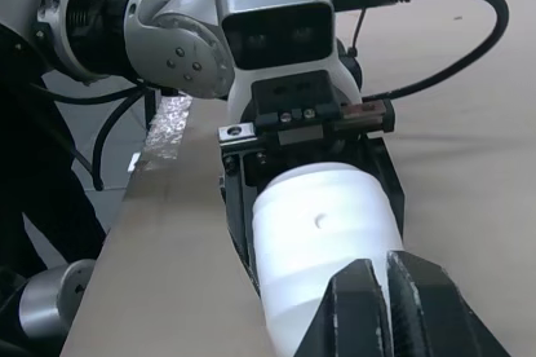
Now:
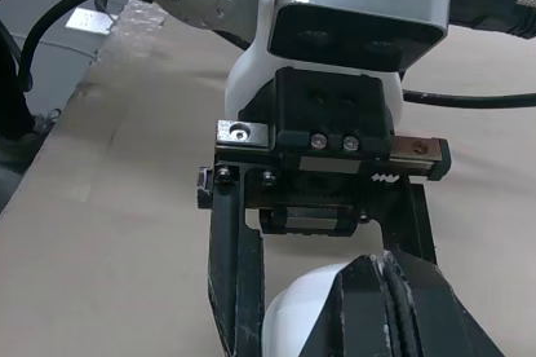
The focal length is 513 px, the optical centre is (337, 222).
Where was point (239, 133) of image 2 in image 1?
[234, 133]
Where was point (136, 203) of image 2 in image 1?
[192, 230]
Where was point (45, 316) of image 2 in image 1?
[140, 319]
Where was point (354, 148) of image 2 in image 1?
[312, 115]
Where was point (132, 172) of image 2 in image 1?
[185, 211]
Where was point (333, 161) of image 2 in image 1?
[302, 130]
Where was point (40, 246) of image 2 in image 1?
[128, 275]
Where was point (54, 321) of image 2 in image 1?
[147, 321]
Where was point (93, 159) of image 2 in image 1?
[155, 209]
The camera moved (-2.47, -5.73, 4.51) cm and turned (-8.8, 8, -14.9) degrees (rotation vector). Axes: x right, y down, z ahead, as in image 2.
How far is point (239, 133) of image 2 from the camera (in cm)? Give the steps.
Match in image 1: (234, 133)
Lens distortion: small
Corrected for the turn = (234, 133) rotated by (8.8, -8, 14.9) degrees = (191, 9)
Disparity in y = 9 - 133 = -124 px
Pixels from centre = 9 - 222 = -213 px
Depth = (focal length · move down - pixels from centre · move ahead) / disparity = (513 · (-5.73) - (-213) · 4.51) / (-124) = (-2939.49 - (-960.63)) / (-124) = -1978.86 / (-124) = 16.0 cm
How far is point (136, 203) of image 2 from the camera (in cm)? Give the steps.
Match in image 1: (192, 230)
Lens distortion: small
Corrected for the turn = (192, 230) rotated by (8.8, -8, 14.9) degrees = (122, 100)
Disparity in y = 100 - 203 = -103 px
Pixels from centre = 100 - 222 = -122 px
Depth = (focal length · move down - pixels from centre · move ahead) / disparity = (513 · (-5.73) - (-122) · 4.51) / (-103) = (-2939.49 - (-550.22)) / (-103) = -2389.27 / (-103) = 23.2 cm
